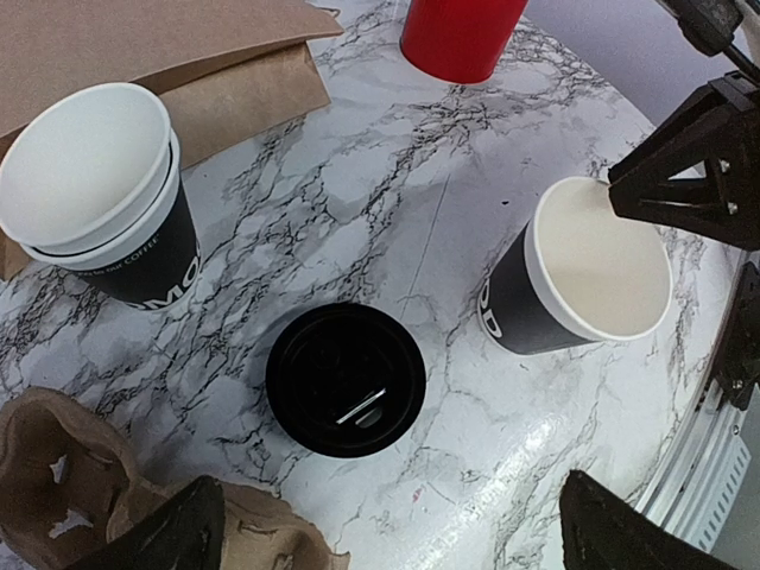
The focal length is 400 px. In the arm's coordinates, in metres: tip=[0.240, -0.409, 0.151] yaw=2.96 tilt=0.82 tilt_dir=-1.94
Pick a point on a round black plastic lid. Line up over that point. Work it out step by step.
Round black plastic lid: at (344, 367)
Going straight down, the gripper lands at: (345, 467)
Offset right in the image ≈ -0.002 m
Offset up in the image ≈ 0.061 m
Image right, in the arm's axes = (cos(yaw), sin(yaw)) = (cos(2.96), sin(2.96)) = (-0.984, 0.181)
Image up, in the arm's axes = (-sin(yaw), cos(yaw)) = (-0.181, -0.984)
Move = offset right × image right + offset up × image up = -0.002 × (-0.984, 0.181) + 0.061 × (-0.181, -0.984) = (-0.009, -0.060) m
New position = tip + move = (0.240, -0.409) + (-0.009, -0.060) = (0.231, -0.469) m
Length of the move = √((-0.009)² + (-0.060)²) = 0.061 m
Lined up before moving (within 0.02 m)? 0.061 ≥ 0.02, so no
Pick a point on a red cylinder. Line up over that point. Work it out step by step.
Red cylinder: at (455, 40)
Going straight down, the gripper lands at: (345, 467)
Offset right in the image ≈ 0.082 m
Offset up in the image ≈ 0.342 m
Image right, in the arm's axes = (cos(yaw), sin(yaw)) = (cos(2.96), sin(2.96)) = (-0.984, 0.181)
Image up, in the arm's axes = (-sin(yaw), cos(yaw)) = (-0.181, -0.984)
Move = offset right × image right + offset up × image up = 0.082 × (-0.984, 0.181) + 0.342 × (-0.181, -0.984) = (-0.143, -0.322) m
New position = tip + move = (0.240, -0.409) + (-0.143, -0.322) = (0.097, -0.731) m
Length of the move = √((-0.143)² + (-0.322)²) = 0.352 m
Lined up before moving (within 0.02 m)? 0.352 ≥ 0.02, so no
